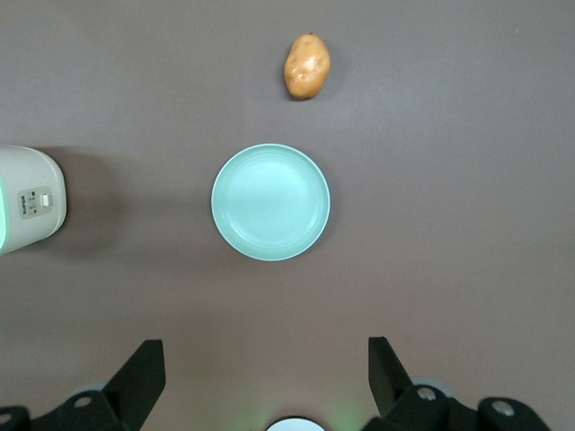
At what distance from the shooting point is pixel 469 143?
22.69 inches

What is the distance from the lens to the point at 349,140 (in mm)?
579

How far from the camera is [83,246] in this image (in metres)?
0.626

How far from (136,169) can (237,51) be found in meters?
0.262

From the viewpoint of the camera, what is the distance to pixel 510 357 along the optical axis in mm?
654

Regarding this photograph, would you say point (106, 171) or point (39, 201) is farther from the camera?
point (106, 171)

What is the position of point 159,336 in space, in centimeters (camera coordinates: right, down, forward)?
(-25.3, 23.0, 65.9)

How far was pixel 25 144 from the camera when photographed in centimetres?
59.2

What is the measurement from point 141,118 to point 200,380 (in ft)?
1.650

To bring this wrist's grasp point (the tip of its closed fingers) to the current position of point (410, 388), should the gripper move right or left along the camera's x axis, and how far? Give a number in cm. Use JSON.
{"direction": "right", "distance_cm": 4.4}

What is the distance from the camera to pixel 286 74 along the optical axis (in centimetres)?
52.5

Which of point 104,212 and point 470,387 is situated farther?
point 470,387

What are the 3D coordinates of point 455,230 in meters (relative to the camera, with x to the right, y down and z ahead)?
(0.288, 0.025, 0.606)

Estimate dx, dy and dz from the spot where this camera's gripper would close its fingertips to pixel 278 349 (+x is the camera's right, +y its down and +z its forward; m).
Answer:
(-0.014, 0.202, 0.504)

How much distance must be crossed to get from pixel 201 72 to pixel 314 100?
0.189m

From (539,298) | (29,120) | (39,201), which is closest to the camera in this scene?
(39,201)

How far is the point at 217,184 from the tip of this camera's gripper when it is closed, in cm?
44.7

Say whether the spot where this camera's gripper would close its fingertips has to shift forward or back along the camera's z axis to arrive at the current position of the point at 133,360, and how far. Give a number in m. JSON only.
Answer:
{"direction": "back", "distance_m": 0.034}

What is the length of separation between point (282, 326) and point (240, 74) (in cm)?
45.3

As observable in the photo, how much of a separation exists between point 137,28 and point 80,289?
0.474m

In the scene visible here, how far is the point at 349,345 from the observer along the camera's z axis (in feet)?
2.147

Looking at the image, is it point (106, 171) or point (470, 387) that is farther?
point (470, 387)

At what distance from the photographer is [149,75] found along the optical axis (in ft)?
1.857

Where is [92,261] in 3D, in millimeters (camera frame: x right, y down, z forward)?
(-365, 84, 632)

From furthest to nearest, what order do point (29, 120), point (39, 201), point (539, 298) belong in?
point (539, 298) > point (29, 120) > point (39, 201)

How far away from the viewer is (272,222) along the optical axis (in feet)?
1.970

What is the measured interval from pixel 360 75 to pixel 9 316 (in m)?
0.782
